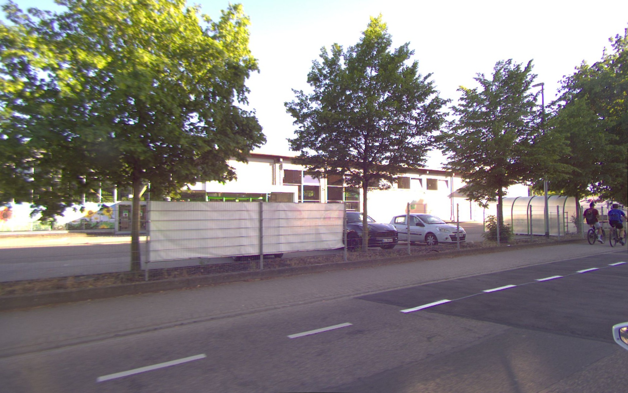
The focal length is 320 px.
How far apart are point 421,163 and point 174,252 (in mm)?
7111

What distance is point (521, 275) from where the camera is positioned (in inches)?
296

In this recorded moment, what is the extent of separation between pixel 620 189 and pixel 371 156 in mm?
21086

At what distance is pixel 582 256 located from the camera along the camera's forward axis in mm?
10273

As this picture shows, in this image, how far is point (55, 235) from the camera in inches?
790

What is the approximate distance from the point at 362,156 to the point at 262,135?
11.1ft

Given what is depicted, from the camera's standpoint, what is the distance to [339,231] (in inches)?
360

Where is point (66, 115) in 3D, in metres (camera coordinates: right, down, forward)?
(-4.16, -1.33, 5.36)

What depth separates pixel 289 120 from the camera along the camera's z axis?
9.63 m

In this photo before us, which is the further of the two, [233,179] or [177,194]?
[233,179]

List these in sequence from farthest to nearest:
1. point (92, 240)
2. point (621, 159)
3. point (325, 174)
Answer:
point (621, 159) > point (92, 240) > point (325, 174)

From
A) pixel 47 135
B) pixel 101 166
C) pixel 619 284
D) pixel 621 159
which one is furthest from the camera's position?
pixel 621 159

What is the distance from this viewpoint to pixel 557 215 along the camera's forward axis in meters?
19.2

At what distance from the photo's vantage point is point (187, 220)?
7.08 metres

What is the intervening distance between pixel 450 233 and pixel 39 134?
11.5 meters

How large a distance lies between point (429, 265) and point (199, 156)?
6983 millimetres

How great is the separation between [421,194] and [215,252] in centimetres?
3688

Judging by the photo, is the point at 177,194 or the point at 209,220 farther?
the point at 177,194

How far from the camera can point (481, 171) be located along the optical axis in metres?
13.2

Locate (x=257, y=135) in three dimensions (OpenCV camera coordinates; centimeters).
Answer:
(-153, -156, 831)

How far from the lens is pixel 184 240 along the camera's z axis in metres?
7.03

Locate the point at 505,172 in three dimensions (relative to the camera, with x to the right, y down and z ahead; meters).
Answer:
(7.81, -1.07, 13.28)

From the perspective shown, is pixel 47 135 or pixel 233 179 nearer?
pixel 47 135
